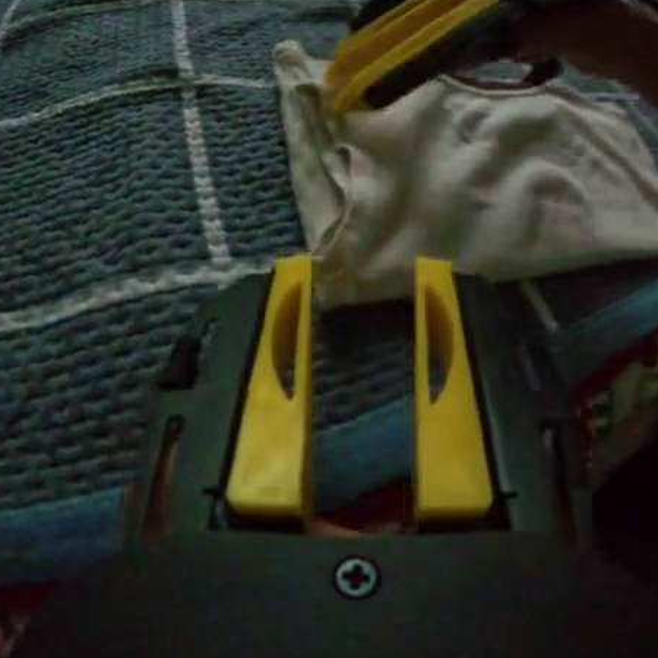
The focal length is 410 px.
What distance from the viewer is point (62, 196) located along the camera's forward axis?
9.32 inches

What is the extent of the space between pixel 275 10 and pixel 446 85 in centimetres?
21.0

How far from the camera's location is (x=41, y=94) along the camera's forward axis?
26.6 centimetres

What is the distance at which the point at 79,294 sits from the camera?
8.53 inches

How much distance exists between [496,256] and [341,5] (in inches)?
13.95

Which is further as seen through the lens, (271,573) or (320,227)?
(320,227)

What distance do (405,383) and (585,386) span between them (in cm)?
13.7

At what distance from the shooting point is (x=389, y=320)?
9.92 inches

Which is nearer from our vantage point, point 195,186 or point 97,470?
point 97,470

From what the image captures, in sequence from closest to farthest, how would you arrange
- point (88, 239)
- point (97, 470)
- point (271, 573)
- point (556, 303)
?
1. point (271, 573)
2. point (97, 470)
3. point (88, 239)
4. point (556, 303)

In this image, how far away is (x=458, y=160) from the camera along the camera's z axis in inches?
12.05

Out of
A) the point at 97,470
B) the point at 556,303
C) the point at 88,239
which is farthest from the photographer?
the point at 556,303

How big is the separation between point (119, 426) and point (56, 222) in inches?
5.43

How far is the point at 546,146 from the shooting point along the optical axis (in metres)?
0.33

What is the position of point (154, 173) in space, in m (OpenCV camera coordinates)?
(-0.121, -0.101, 0.252)

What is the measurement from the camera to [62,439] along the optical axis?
0.620 feet

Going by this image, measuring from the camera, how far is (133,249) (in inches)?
9.08

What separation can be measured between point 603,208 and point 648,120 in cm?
31.3

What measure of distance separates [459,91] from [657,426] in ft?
1.21

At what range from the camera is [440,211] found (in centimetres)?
28.2

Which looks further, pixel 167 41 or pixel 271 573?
pixel 167 41

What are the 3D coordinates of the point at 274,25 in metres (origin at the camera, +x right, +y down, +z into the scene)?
(-0.064, -0.306, 0.346)

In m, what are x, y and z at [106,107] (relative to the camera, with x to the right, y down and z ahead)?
(-0.180, -0.165, 0.266)
